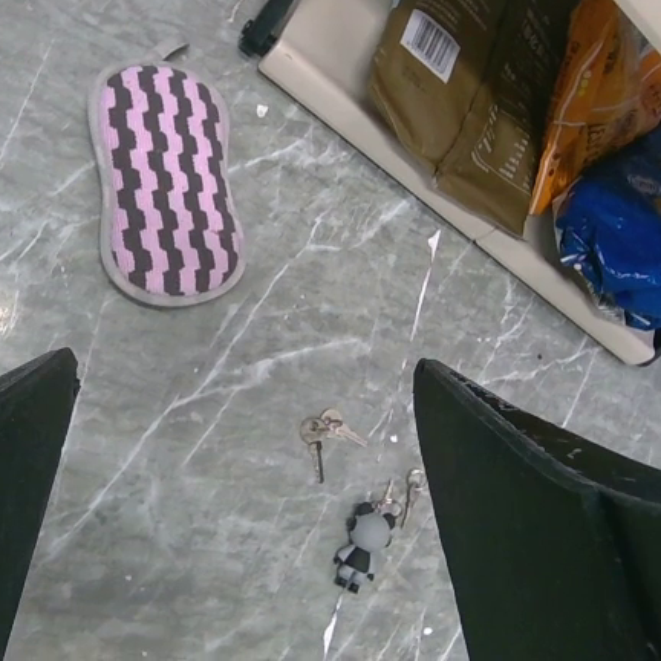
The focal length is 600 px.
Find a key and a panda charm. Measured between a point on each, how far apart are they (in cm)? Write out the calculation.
Key: at (311, 427), depth: about 41.2 cm
Panda charm: at (369, 527), depth: about 40.6 cm
Gap in the image plane: about 7.7 cm
Depth gap = 41.2 - 40.6 = 0.6 cm
Distance = sqrt(gap in the image plane^2 + depth gap^2) = sqrt(7.7^2 + 0.6^2) = 7.7 cm
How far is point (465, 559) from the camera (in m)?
0.110
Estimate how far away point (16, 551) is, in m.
0.116
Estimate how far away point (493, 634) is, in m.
0.096
